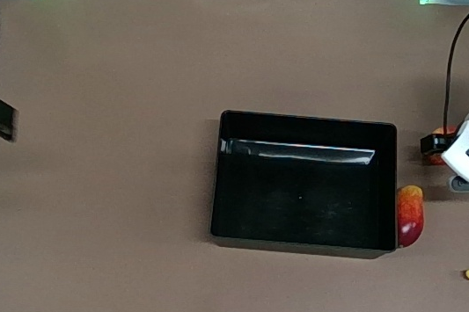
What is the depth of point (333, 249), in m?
1.073
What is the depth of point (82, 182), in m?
1.120
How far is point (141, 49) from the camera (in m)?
1.215
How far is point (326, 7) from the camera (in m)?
1.248
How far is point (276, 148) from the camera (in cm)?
114.3
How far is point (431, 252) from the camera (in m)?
1.073
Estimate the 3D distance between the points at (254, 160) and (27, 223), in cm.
45.2
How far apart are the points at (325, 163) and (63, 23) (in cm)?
63.5
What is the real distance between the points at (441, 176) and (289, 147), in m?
0.300
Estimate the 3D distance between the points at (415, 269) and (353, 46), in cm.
48.5
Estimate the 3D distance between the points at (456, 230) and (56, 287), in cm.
75.4
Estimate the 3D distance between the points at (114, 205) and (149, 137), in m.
0.154
